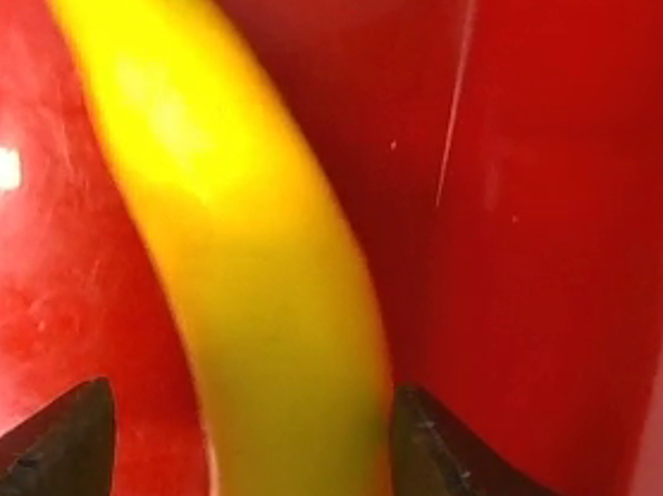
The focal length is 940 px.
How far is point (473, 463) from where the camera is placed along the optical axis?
0.106 m

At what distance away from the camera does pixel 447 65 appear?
0.178 meters

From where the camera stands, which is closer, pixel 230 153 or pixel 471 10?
pixel 230 153

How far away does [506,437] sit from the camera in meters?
0.154

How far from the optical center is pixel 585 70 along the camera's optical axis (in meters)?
0.142

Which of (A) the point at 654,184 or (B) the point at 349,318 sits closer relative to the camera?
(A) the point at 654,184

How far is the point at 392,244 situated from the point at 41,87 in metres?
0.071

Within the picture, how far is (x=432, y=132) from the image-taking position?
0.590ft

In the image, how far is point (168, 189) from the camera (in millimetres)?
140

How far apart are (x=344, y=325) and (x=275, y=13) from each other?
0.204 ft

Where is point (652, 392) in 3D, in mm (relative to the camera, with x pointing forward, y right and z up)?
(116, 39, -18)

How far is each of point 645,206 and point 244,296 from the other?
0.057 metres

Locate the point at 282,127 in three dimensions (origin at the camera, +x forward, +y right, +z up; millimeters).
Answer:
(145, -8, 18)

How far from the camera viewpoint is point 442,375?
0.180 meters

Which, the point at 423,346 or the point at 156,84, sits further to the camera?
the point at 423,346

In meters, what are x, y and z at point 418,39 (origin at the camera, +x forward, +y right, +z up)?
(0.177, 0.016, 0.039)

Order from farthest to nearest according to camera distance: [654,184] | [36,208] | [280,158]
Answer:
[36,208]
[280,158]
[654,184]

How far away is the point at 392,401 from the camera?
0.465 feet

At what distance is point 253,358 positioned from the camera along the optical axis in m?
0.141

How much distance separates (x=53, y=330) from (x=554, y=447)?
9.2 centimetres

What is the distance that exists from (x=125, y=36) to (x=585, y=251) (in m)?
0.075

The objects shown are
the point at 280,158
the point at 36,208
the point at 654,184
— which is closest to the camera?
the point at 654,184

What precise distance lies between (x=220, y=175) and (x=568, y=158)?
2.07 inches
